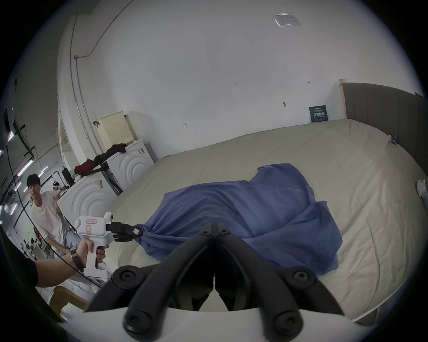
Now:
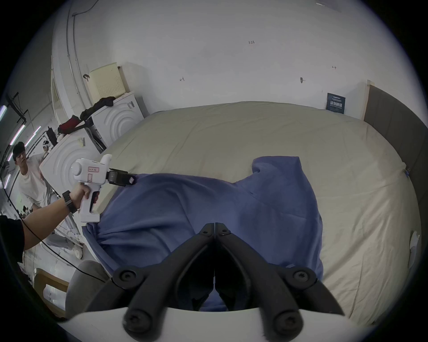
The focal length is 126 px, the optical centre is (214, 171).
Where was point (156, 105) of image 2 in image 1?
[164, 150]
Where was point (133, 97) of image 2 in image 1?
[142, 143]
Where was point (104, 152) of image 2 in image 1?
[123, 194]
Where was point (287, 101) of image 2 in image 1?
[276, 126]
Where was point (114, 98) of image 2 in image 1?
[125, 145]
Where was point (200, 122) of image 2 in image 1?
[208, 160]
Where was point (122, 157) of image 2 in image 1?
[143, 196]
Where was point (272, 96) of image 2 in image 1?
[263, 125]
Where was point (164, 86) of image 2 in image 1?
[169, 132]
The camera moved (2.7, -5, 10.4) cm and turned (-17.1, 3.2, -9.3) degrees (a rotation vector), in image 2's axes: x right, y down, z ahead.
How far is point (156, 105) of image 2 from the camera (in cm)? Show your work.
In image 1: (164, 150)
Lens distortion: too large to triangulate
Depth: about 120.9 cm
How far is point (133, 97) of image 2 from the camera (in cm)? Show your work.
In image 1: (142, 143)
Lens distortion: too large to triangulate
Depth: about 103.3 cm
